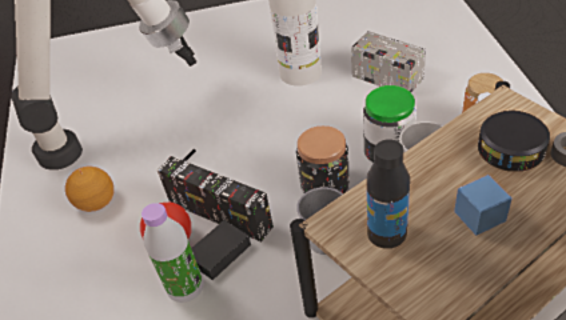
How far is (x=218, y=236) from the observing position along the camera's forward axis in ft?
3.085

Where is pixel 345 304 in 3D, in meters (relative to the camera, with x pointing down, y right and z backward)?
(0.207, 0.089, -0.839)

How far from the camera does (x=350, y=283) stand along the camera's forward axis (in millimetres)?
865

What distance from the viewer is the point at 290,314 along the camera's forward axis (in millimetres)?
851

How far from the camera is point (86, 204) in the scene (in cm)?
100.5

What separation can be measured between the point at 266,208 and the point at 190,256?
0.487ft

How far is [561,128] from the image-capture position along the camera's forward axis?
783 mm

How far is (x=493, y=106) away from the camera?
2.726 feet

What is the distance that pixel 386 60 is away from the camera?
1155mm

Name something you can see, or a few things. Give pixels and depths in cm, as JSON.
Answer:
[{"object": "can", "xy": [513, 140], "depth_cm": 72.7}, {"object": "bottle", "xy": [171, 255], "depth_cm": 81.3}]

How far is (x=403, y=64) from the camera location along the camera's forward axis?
1134mm

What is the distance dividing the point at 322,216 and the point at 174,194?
14.34 inches

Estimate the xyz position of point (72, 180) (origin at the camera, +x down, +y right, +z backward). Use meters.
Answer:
(0.036, -0.341, -1.006)
